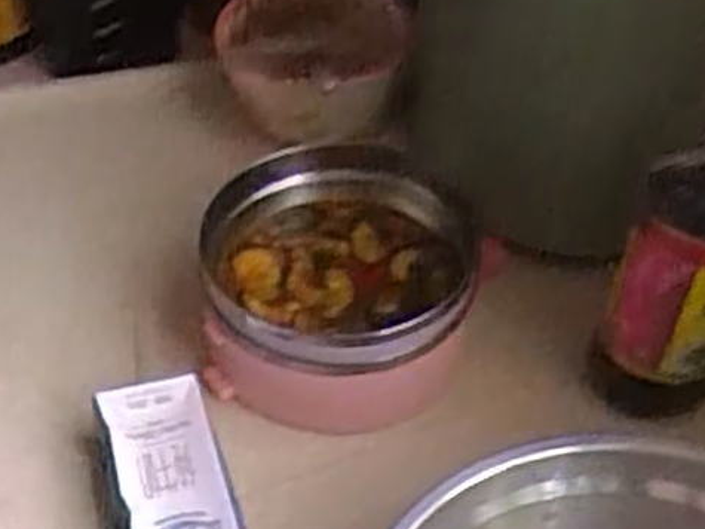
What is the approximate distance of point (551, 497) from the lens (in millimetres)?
508

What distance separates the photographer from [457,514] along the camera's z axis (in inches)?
19.33

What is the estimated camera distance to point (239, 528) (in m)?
0.518

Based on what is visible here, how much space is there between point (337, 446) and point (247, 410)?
52mm

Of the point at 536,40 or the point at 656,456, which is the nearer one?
the point at 656,456

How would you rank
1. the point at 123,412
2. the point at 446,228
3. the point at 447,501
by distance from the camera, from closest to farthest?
1. the point at 447,501
2. the point at 123,412
3. the point at 446,228

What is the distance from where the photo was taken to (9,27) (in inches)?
32.93

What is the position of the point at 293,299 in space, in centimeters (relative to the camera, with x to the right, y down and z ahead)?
(-3.1, 1.8, 58.9)

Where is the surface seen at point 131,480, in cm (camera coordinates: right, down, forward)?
(-10.6, 10.4, 53.1)

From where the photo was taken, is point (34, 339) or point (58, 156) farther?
point (58, 156)

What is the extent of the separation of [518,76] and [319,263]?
0.564ft

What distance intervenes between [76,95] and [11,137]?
53mm

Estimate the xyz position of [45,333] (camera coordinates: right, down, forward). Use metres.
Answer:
(-0.177, 0.039, 0.638)

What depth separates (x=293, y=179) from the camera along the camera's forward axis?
0.632m

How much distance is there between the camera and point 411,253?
61.8 centimetres

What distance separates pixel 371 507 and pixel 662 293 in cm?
17.0

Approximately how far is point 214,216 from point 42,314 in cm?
13.6

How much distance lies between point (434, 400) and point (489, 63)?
0.213m

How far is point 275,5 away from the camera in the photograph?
73.3 centimetres

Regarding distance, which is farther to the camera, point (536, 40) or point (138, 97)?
point (138, 97)

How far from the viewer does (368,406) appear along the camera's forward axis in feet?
1.960

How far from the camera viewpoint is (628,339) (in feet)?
1.814

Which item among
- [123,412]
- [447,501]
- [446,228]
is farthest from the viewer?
[446,228]
